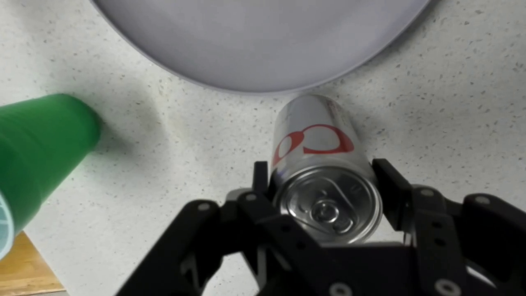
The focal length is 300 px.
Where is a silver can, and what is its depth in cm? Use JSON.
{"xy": [324, 178], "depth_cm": 13.4}
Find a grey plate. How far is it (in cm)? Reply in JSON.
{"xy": [247, 46], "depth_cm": 21.8}
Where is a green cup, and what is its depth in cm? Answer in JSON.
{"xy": [50, 128], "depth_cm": 20.3}
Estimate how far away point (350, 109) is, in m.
0.238
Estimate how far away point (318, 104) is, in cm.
20.3
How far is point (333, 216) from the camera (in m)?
0.139
